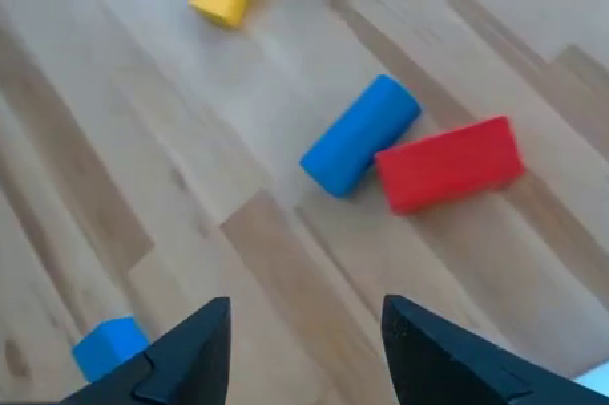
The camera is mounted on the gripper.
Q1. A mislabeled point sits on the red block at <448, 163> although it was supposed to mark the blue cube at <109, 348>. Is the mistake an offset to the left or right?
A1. right

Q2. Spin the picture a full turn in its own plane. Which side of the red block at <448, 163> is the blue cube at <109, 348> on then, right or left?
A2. left

